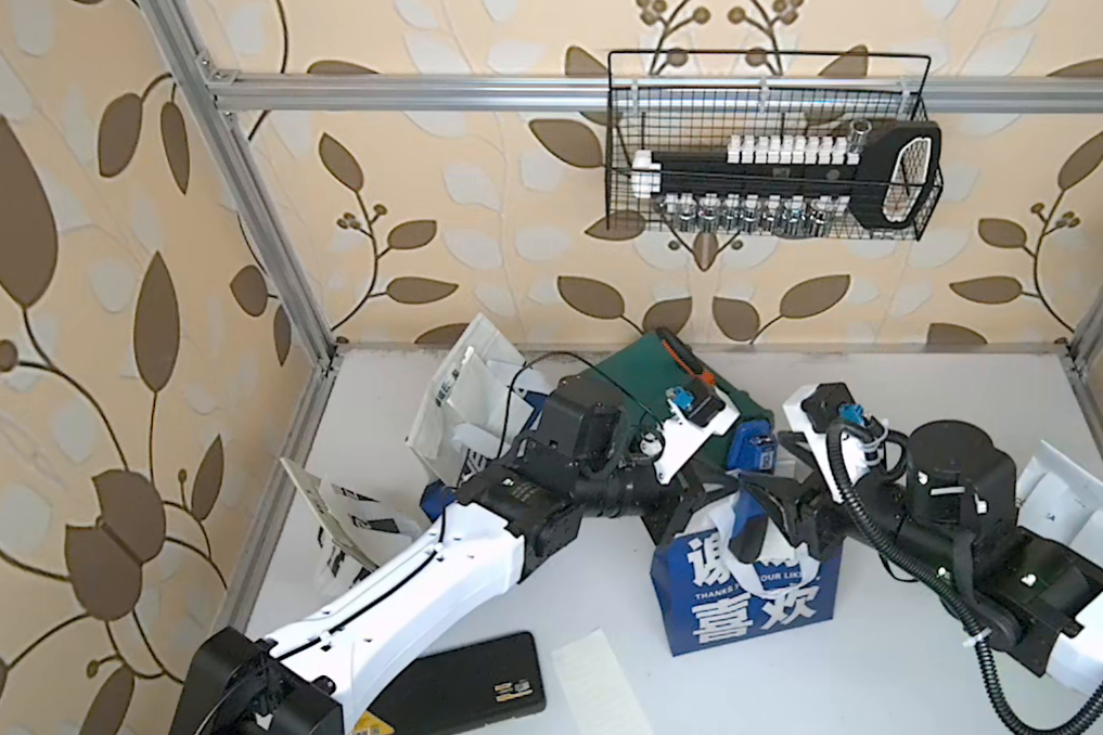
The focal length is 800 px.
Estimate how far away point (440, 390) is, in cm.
85.4
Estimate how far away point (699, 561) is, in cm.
83.3
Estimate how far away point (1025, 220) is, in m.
1.09
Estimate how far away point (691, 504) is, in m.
0.69
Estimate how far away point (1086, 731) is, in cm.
49.0
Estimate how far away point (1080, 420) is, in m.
1.15
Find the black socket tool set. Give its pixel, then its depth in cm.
(881, 177), 82.8 cm
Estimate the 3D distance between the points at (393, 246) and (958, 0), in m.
0.77
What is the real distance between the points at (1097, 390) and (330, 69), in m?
1.16
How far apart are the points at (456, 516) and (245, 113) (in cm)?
69.4
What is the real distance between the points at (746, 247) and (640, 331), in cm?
21.9
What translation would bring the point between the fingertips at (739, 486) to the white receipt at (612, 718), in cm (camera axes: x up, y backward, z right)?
-26.3, -10.2, -12.9
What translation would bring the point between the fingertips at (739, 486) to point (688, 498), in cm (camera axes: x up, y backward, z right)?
-0.4, 9.1, -5.4
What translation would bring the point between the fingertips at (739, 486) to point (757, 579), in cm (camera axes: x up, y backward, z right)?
-10.5, -7.6, 2.8
